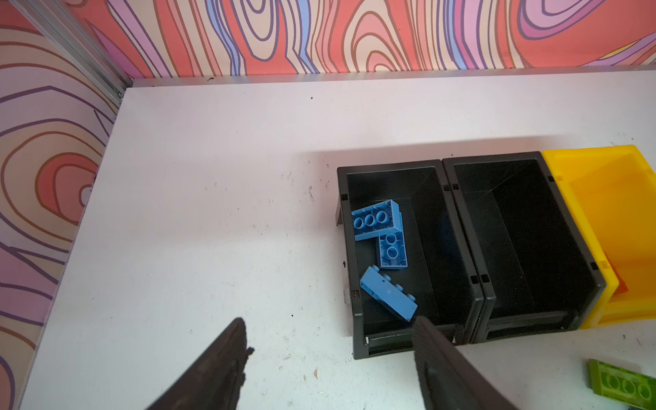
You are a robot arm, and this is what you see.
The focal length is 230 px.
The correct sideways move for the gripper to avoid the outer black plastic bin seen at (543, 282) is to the left.
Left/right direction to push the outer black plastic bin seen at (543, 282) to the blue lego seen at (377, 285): left.
